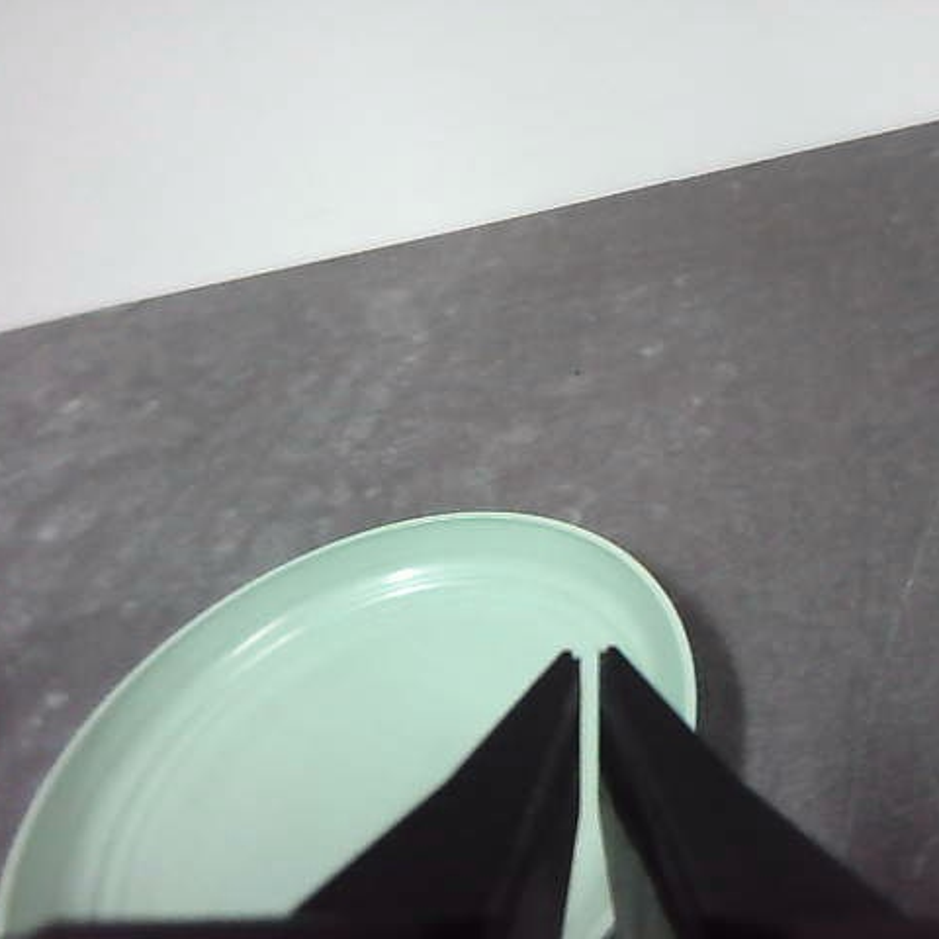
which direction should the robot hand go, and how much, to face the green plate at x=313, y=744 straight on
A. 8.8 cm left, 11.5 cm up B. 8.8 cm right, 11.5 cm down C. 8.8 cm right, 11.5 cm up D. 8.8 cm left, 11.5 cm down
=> D. 8.8 cm left, 11.5 cm down
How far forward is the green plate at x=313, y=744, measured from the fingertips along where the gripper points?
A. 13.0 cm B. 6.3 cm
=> A. 13.0 cm
